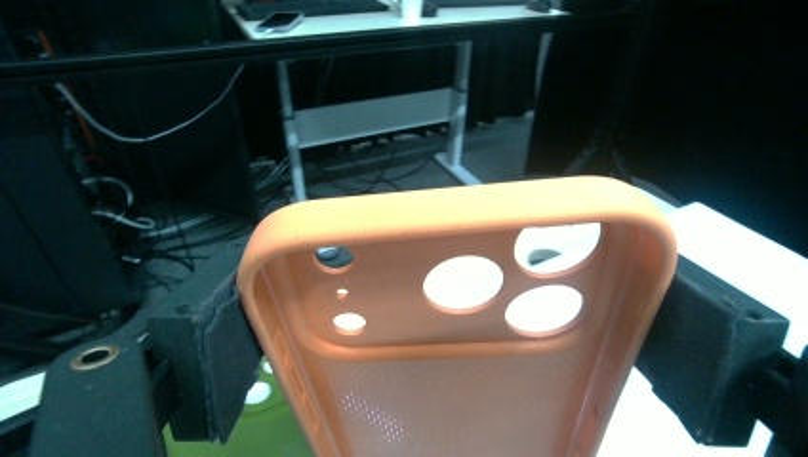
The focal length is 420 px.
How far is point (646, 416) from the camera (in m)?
0.316
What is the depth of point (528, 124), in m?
2.437
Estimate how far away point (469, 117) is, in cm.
234.2
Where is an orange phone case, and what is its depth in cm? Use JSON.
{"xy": [456, 315], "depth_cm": 8.5}
